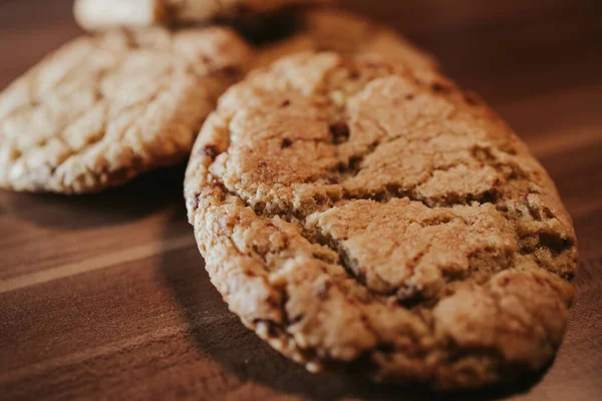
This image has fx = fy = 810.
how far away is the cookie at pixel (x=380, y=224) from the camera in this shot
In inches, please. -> 6.1 in
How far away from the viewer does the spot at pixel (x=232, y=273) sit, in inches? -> 5.8 in
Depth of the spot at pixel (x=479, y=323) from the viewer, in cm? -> 14.0 cm
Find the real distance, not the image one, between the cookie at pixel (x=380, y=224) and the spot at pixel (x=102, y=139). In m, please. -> 0.069 m
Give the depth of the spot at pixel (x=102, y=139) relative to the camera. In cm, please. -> 18.3 cm
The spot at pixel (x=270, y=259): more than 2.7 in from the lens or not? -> Yes
